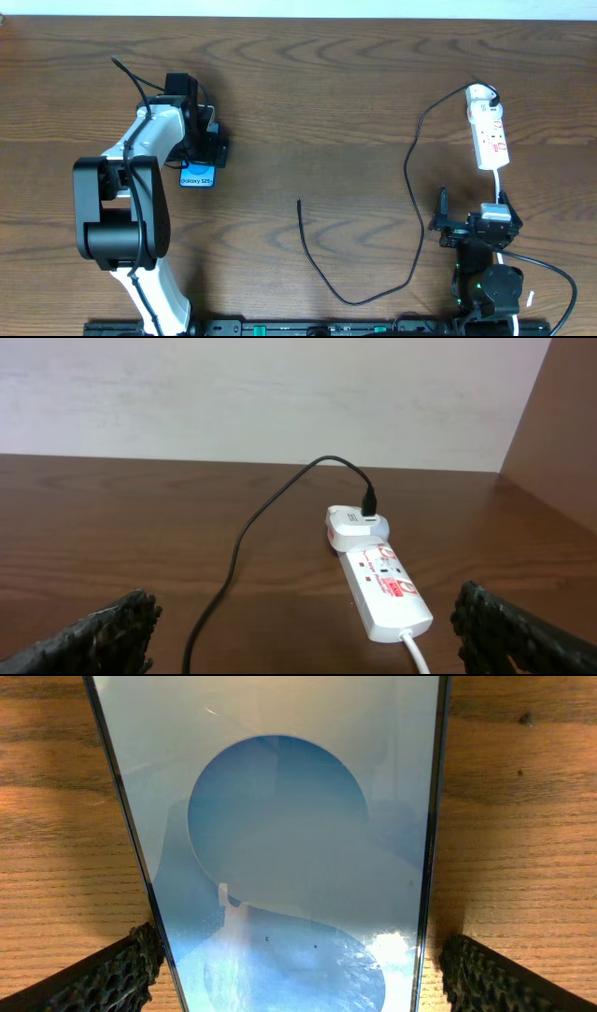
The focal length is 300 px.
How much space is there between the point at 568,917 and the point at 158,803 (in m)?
0.121

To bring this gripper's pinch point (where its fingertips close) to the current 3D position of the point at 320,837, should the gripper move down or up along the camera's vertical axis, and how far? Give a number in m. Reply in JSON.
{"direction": "up", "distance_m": 0.036}

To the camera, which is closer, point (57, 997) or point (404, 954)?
point (57, 997)

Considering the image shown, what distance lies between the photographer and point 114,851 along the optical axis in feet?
0.284

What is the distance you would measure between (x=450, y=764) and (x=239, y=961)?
0.080m

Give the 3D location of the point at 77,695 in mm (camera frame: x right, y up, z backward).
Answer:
(-53, 35, -71)

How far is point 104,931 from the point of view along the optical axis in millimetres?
97

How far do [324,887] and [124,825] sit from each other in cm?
5.7

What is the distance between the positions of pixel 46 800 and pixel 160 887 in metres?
0.039

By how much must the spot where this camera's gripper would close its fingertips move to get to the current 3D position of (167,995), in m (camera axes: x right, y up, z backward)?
(-0.046, -0.020, -0.012)

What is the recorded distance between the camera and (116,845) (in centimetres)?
8.6

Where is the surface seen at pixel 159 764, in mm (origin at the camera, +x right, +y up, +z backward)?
(-33, 19, -70)

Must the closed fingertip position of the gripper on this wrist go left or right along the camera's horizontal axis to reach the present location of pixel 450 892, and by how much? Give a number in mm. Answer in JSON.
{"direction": "right", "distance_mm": 45}

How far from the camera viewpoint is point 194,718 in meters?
0.066

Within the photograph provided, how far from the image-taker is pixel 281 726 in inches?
2.61

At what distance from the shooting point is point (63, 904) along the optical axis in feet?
0.307

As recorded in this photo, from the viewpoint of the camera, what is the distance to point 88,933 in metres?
0.097

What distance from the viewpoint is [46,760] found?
77mm

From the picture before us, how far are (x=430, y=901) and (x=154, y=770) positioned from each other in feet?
0.270

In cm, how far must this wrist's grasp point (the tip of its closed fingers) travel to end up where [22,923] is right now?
8.9

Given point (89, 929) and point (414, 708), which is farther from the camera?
point (89, 929)

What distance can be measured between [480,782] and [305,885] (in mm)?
52

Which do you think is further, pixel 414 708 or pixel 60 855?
pixel 60 855

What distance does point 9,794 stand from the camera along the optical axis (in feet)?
0.265

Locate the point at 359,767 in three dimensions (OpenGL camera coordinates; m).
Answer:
(0.013, 0.017, -0.069)
